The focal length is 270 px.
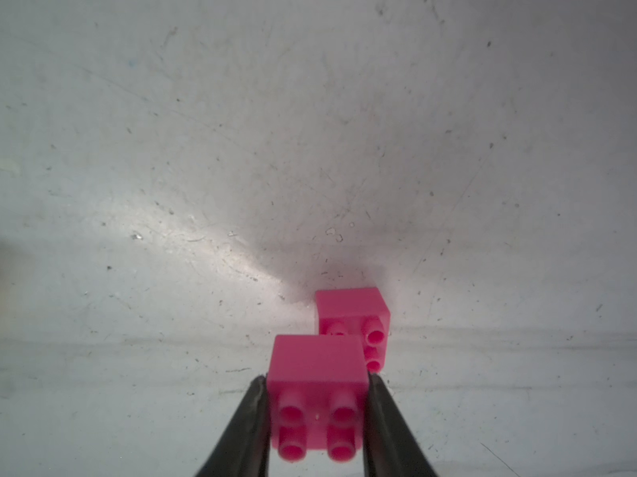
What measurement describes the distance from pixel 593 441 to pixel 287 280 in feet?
0.88

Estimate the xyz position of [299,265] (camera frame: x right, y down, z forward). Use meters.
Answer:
(-0.009, 0.012, 0.125)

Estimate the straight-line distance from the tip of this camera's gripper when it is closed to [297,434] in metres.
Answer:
0.02

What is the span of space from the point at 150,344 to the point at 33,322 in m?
0.05

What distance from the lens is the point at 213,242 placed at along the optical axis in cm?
11.6

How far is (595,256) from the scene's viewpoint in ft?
0.46

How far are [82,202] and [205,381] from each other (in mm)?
99

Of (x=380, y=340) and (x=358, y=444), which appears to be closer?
(x=358, y=444)

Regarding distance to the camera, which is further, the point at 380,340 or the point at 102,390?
the point at 102,390

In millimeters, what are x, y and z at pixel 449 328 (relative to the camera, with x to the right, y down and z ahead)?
(72, 47, 148)

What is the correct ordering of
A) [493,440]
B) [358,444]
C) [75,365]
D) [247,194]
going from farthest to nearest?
[493,440] → [75,365] → [247,194] → [358,444]

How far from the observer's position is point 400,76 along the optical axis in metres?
0.10

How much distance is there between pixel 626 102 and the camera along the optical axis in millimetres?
112

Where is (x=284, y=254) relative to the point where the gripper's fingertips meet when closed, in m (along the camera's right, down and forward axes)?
(-0.016, -0.044, 0.027)

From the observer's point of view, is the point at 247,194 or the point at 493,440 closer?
the point at 247,194

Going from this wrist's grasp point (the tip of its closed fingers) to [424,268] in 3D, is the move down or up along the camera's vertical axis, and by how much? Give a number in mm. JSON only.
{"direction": "up", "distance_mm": 37}

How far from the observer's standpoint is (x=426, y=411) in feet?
0.57

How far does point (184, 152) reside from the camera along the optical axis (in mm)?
101

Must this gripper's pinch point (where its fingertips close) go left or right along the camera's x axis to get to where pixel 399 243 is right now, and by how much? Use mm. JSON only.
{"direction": "right", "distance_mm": 38}

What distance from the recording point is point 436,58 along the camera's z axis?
9.9cm

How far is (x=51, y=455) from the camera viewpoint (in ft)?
0.50

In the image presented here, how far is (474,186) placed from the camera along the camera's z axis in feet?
0.39

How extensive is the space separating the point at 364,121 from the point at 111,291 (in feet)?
0.42

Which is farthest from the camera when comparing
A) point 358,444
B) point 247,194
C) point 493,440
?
point 493,440

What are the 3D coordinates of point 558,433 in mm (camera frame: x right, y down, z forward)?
(176, 134, 197)

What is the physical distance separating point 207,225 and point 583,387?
255 millimetres

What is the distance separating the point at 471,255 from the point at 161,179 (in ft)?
0.47
